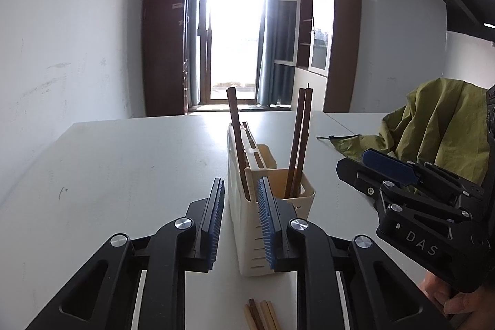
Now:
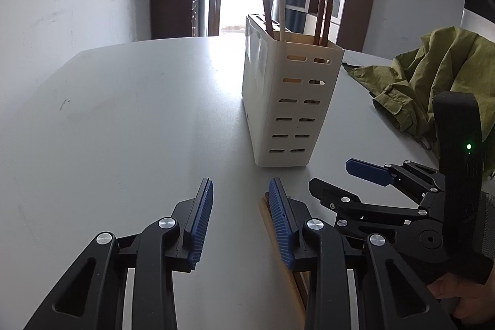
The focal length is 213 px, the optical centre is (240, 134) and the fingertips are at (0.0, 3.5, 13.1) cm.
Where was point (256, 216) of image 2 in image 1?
[241, 319]
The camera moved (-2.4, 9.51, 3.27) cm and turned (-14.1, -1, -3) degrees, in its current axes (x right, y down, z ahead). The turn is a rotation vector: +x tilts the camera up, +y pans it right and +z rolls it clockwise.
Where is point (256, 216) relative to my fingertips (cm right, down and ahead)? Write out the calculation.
Match in image 1: (241, 319)
Lens distortion: too large to triangulate
Estimated depth ≈ 21.7 cm
Right of the camera ≈ 1.6 cm
Down from the camera ≈ 8.9 cm
From the fingertips = (right, down, depth) − fingertips = (1.6, 8.9, 21.7) − (0.0, 3.5, 13.1) = (1.6, 5.4, 8.6) cm
Between the fingers? no
